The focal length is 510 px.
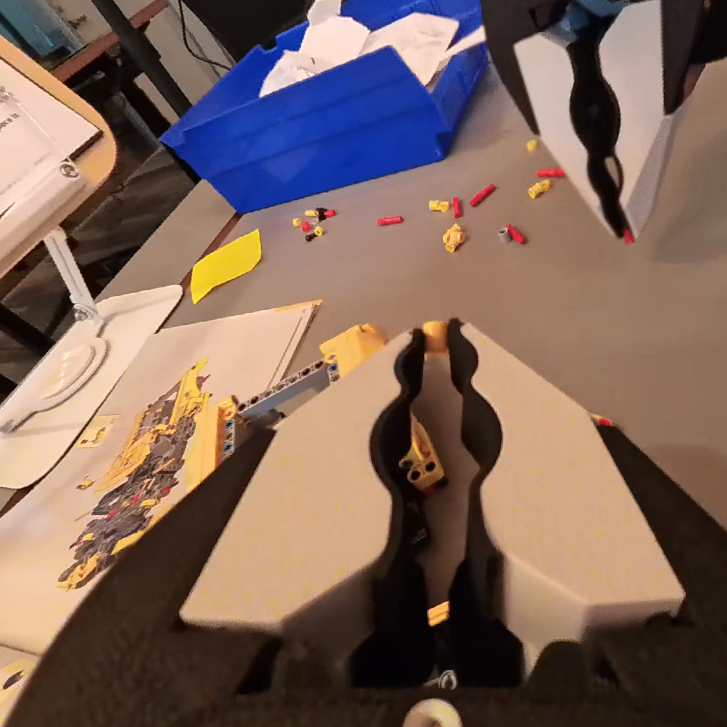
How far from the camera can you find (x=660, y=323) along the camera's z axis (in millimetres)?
229

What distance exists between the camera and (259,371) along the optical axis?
0.381 meters

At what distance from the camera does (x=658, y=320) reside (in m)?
0.231

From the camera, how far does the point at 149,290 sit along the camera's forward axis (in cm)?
59.9

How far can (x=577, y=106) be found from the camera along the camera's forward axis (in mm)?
219

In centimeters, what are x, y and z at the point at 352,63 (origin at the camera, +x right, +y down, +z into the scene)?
(-0.3, -22.9, 40.5)

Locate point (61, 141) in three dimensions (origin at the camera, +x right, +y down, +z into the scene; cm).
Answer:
(-23.3, -17.7, 46.1)

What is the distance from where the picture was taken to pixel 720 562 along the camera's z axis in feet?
0.205

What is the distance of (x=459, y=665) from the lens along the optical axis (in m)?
0.181

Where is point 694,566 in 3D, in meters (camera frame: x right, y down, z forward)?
(0.046, 0.028, 0.063)

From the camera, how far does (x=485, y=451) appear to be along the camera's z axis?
0.103 metres

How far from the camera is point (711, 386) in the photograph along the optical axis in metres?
0.197
